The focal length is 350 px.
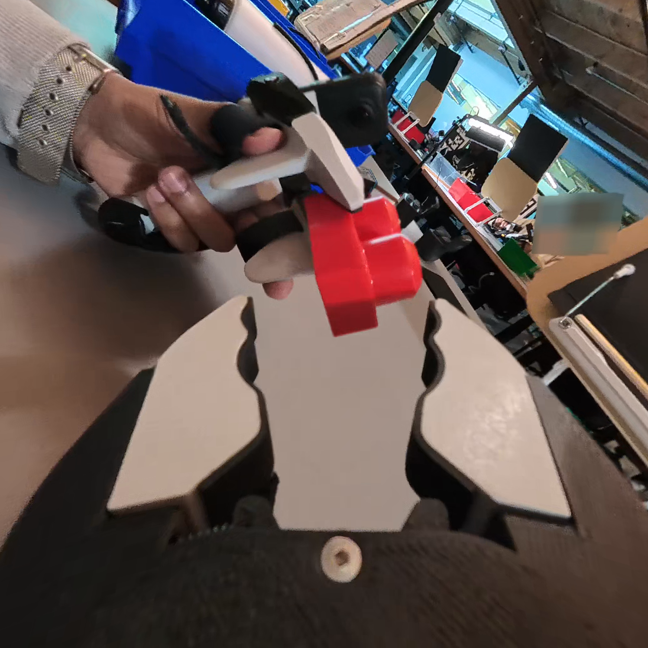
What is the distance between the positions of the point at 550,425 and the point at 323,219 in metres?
0.11

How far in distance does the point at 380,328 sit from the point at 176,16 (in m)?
0.35

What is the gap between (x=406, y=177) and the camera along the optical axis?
226.9 centimetres

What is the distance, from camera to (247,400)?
8.3 centimetres

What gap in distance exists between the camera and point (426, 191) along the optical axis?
2.24 meters

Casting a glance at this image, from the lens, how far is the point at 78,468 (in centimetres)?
6.9

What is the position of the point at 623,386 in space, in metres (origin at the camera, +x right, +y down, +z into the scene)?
(0.269, 0.055, 0.298)

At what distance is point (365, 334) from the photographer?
0.36 m

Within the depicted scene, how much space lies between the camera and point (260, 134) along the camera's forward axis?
0.546 feet

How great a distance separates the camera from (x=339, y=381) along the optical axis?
28.8cm

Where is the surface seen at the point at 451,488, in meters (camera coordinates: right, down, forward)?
(0.025, 0.032, 0.067)

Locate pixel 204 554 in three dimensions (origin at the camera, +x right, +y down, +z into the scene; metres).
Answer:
(-0.017, 0.033, 0.052)

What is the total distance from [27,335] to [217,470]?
6.00 inches

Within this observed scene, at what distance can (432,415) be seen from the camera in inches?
3.07

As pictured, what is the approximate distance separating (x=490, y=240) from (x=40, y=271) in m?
2.21

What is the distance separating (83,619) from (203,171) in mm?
210

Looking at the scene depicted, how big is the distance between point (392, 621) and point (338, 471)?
7.67 inches

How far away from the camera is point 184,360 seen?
9.6 centimetres
